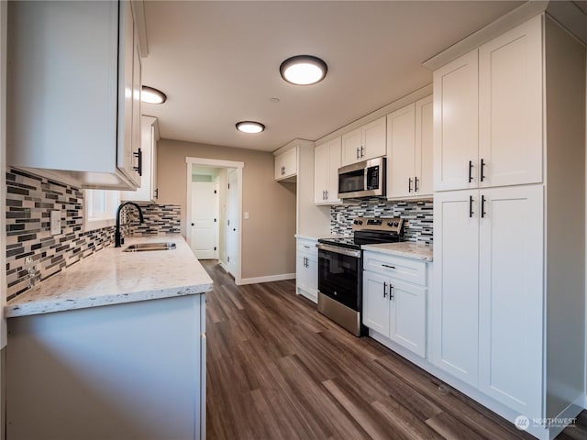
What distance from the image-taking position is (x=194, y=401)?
3.53 feet

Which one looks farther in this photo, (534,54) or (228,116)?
(228,116)

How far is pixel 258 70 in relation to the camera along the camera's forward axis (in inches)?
79.3

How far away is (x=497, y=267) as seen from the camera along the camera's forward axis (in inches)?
60.1

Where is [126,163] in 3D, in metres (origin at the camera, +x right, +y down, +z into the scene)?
(-0.70, -0.23, 1.09)

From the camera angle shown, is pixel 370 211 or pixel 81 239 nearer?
pixel 81 239

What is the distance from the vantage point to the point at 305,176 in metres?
3.83

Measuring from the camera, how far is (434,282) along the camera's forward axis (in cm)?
188

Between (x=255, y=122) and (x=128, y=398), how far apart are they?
2828 millimetres

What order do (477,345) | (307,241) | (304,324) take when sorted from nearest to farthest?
(477,345), (304,324), (307,241)

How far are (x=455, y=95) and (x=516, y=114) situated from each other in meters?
0.42

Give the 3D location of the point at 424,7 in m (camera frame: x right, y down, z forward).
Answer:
(0.70, -1.13, 1.40)

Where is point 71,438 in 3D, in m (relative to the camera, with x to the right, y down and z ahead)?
(-0.76, 0.74, 0.89)

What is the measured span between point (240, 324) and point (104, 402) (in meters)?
1.92

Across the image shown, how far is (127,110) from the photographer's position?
1.08 meters

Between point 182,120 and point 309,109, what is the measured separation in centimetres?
152

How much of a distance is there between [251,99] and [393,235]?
1.98m

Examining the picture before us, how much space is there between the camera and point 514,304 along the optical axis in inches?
57.4

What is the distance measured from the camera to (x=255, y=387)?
5.86ft

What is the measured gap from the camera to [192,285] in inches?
40.4

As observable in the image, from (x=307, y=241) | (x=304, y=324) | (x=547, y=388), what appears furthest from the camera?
(x=307, y=241)

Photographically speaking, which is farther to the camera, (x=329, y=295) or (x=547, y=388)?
(x=329, y=295)

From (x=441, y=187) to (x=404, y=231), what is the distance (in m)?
1.01
